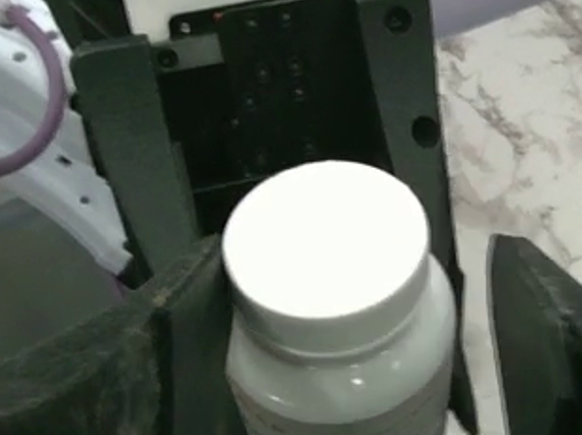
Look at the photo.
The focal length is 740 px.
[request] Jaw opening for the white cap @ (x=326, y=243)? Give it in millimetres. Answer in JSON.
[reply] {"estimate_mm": 37}
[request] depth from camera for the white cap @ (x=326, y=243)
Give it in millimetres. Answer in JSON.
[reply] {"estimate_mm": 137}
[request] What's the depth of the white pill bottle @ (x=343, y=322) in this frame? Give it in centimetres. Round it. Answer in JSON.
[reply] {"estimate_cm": 13}
